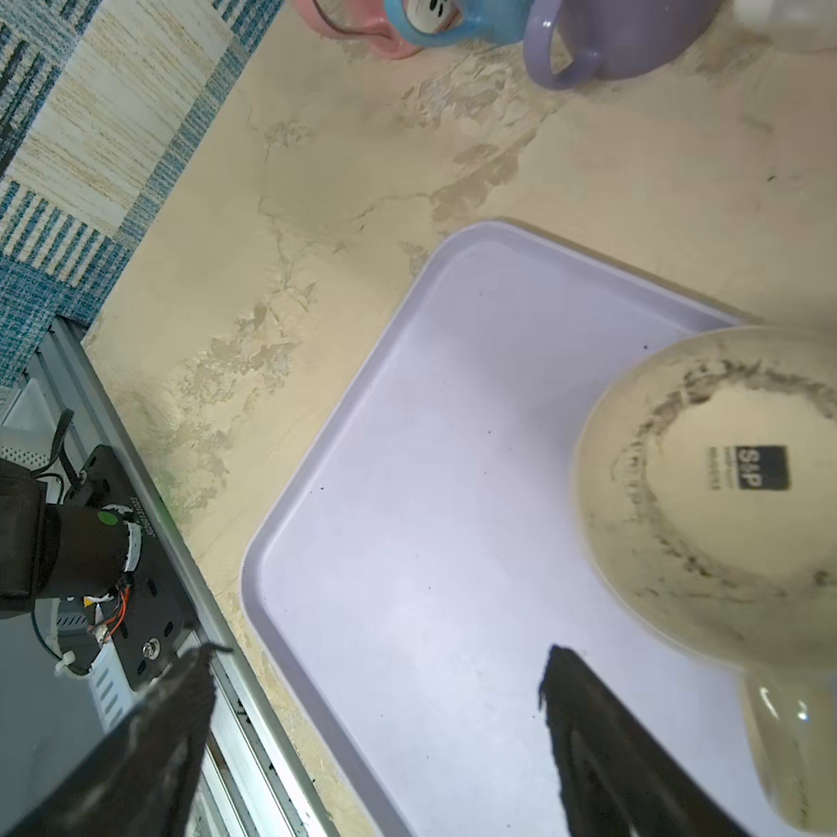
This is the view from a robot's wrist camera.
- If you slide a card upward over the picture from the bottom, which of the handle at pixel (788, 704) or the cream mug disappears sooner?
- The handle.
- Is the gripper's horizontal pixel coordinate larger or smaller than the cream mug's, when x is measured from the right edge of the camera image?
- Larger.
- Which way should I slide the crop box to centre the handle, right or left?
- Right.
- Which of the handle or the cream mug leaves more empty space between itself and the bottom of the image?
- The cream mug.
